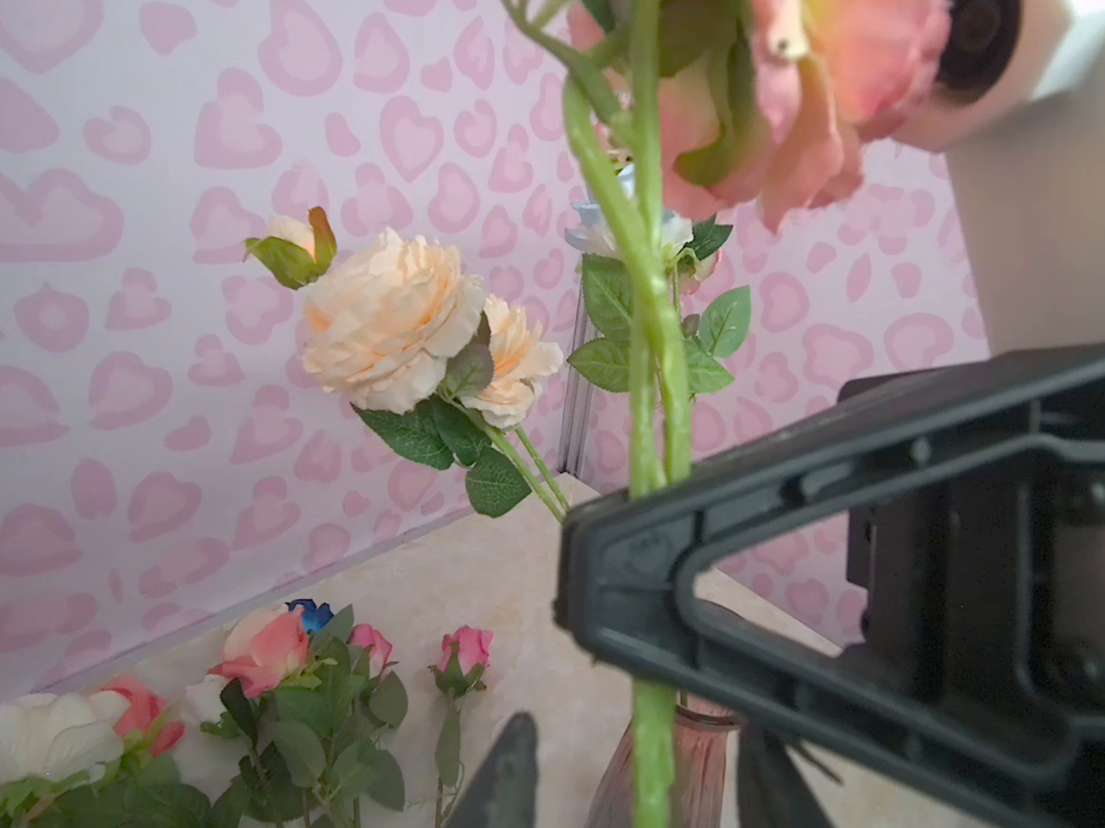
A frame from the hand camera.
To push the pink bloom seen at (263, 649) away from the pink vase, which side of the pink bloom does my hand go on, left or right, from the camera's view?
Right

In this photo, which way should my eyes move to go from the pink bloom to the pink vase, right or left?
Right

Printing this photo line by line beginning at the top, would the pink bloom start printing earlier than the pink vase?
Yes

